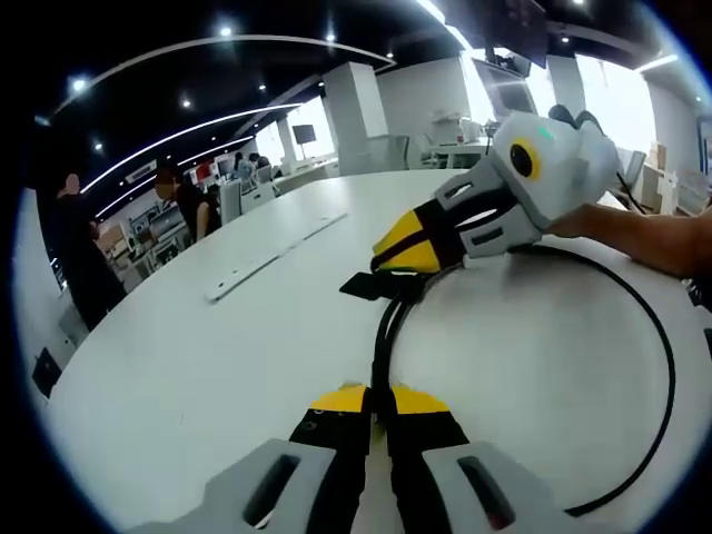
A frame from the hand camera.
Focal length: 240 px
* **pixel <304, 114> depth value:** 471 centimeters
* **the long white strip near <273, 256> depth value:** 34 centimeters
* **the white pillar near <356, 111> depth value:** 310 centimeters
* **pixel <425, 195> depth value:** 45 centimeters
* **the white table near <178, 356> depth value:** 18 centimeters
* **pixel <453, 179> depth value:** 17 centimeters
